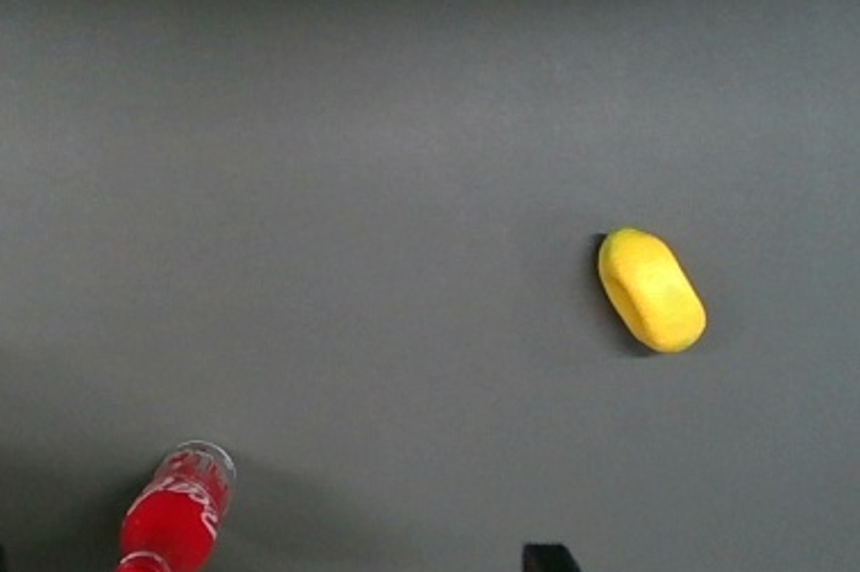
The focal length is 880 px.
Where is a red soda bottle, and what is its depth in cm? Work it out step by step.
Pixel: (171, 523)
Endpoints: (128, 511), (209, 551)
Size in pixels = √((209 - 128)² + (551 - 511)²) = 90 px
Actual size ≈ 5.1 cm
Distance from the camera = focal length · actual size / size in pixels = 880 · 5.1 / 90 = 49.9 cm
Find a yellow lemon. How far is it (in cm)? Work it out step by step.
Pixel: (645, 282)
Endpoints: (615, 230), (683, 348)
Size in pixels = √((683 - 615)² + (348 - 230)²) = 136 px
Actual size ≈ 8.4 cm
Distance from the camera = focal length · actual size / size in pixels = 880 · 8.4 / 136 = 54.4 cm
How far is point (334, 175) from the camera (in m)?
0.590
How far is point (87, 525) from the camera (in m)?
0.611
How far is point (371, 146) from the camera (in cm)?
58.8
